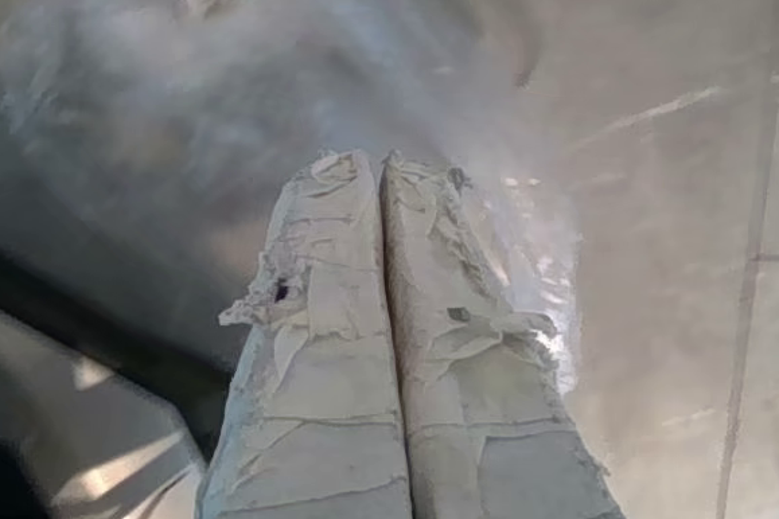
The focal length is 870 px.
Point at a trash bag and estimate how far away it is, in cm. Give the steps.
Pixel: (238, 41)
Edge pixels: (3, 96), (546, 141)
Size in the image = sqrt((546 - 3)**2 + (141 - 96)**2) = 545 px
Actual size ~ 44.2 cm
Depth = focal length * actual size / size in the image = 870 * 44.2 / 545 = 70.6 cm
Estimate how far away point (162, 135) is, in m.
0.706
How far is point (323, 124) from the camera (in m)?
0.684
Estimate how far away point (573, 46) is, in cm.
68.2
